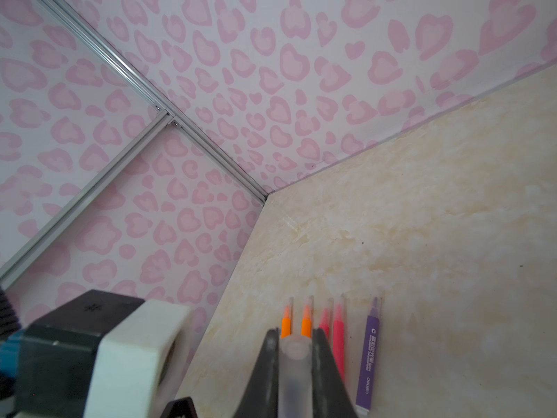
Between the spot at pixel (539, 231) and the spot at pixel (147, 167), which is nearer the lens?

the spot at pixel (539, 231)

Please determine whether the spot at pixel (431, 135) is closer to the camera than the spot at pixel (224, 358).

yes

Find which of the spot at pixel (254, 44) and the spot at pixel (265, 200) lies farther from the camera.

the spot at pixel (265, 200)

